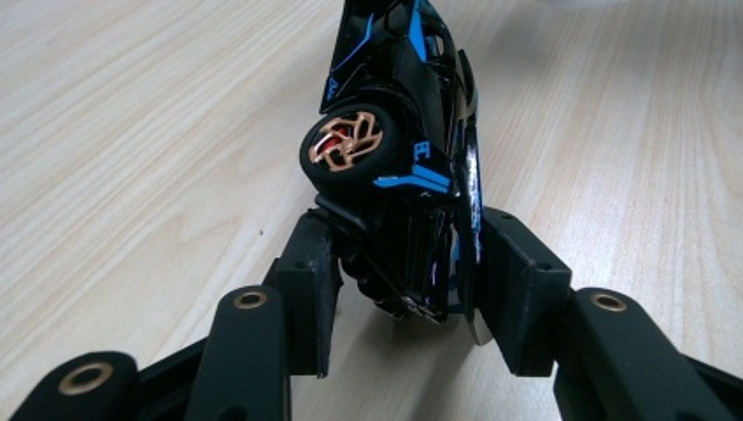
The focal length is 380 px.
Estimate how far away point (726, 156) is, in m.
0.153
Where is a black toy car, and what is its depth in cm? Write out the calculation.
Location: (388, 153)
Edge pixels: (302, 165), (477, 157)
Span in the image = sqrt((477 - 302)**2 + (165 - 157)**2) = 175 px
Actual span ~ 4.0 cm
Depth = focal length * actual span / span in the image = 380 * 4.0 / 175 = 8.7 cm
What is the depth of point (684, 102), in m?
0.172
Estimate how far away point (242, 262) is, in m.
0.136
